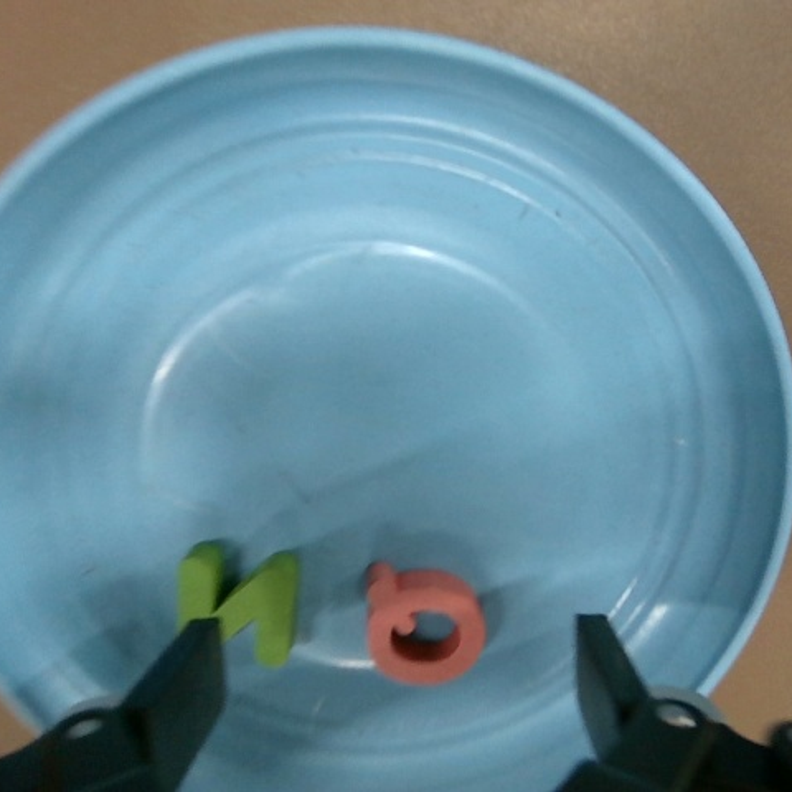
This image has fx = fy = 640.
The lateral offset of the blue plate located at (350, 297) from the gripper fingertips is 1.0 cm left.
